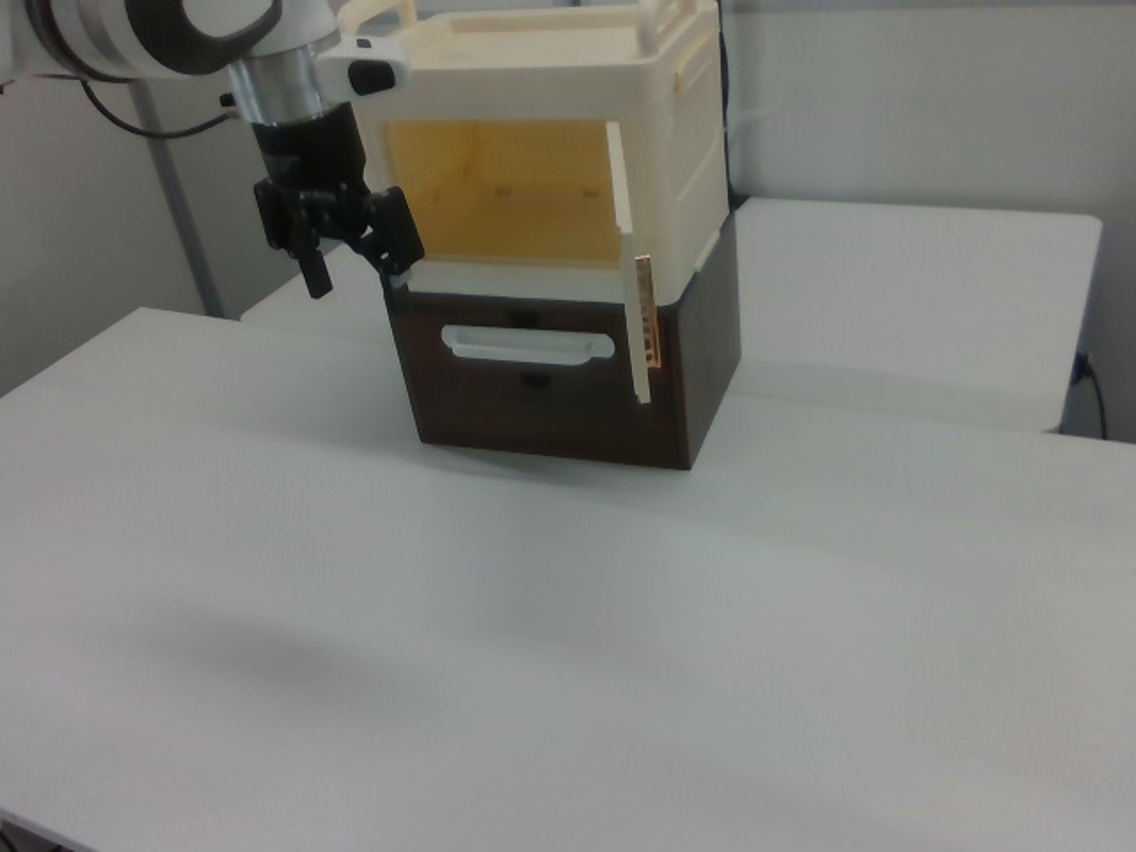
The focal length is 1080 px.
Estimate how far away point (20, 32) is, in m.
0.695
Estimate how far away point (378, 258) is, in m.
0.839
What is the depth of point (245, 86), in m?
0.763
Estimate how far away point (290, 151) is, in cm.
79.3
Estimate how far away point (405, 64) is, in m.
0.780
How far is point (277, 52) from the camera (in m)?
0.747
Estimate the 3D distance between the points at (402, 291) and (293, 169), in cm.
12.5
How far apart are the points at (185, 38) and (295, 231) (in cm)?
22.4
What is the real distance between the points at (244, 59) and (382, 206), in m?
0.138
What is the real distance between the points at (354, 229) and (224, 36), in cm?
19.5
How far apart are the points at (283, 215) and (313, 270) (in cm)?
5.1
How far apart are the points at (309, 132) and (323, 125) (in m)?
0.013
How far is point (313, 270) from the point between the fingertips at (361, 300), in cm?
5.0
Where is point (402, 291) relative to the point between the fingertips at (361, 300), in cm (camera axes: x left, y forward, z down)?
-4.1, -4.3, -0.2
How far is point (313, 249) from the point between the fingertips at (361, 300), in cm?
6.0
